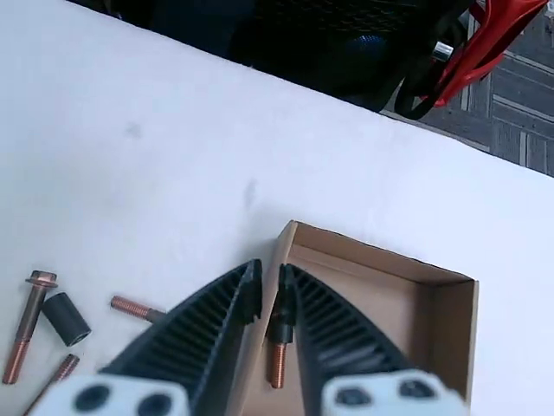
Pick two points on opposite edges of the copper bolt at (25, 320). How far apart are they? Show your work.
Physical size ≈ 6.8 cm
Edges: (4, 371), (45, 272)
Apparent size = √((45 - 4)² + (371 - 272)²) = 107 px
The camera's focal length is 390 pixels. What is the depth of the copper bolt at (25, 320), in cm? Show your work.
Depth = focal length · physical size / apparent size = 390 · 6.8 / 107 = 24.8 cm
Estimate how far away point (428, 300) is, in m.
0.326
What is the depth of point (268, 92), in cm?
35.1
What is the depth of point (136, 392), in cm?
7.4
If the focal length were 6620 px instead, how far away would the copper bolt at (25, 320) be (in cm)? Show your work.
Depth = focal length · physical size / apparent size = 6620 · 6.8 / 107 = 420.7 cm
